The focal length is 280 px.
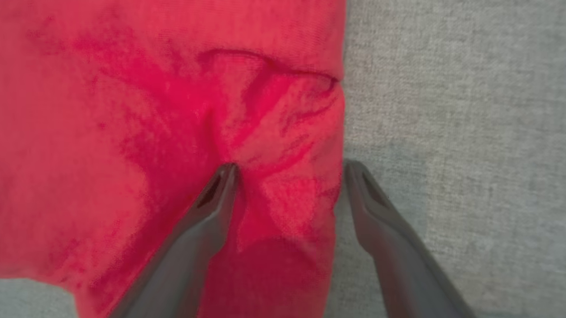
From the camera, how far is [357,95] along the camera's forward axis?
101 mm

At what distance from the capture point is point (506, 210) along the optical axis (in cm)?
9.0

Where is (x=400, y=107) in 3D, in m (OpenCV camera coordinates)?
(0.042, -0.018, 0.097)

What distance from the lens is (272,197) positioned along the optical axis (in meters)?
0.102

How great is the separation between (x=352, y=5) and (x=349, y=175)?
64 mm

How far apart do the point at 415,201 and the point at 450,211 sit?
0.037 ft

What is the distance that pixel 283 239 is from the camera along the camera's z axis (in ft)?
0.337

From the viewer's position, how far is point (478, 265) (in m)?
0.092

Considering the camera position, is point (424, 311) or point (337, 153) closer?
point (424, 311)

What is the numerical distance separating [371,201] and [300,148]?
0.095ft

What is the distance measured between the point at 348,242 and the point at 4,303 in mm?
185

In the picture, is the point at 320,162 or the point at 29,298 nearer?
the point at 320,162

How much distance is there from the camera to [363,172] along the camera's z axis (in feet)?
0.311

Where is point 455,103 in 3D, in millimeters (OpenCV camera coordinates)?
(59, -19, 94)

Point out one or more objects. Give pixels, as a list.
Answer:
- puckered wrinkle (269, 68)

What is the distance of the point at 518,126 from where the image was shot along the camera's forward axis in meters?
0.090

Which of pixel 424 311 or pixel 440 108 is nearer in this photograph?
pixel 424 311

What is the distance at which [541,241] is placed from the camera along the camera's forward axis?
8.8cm
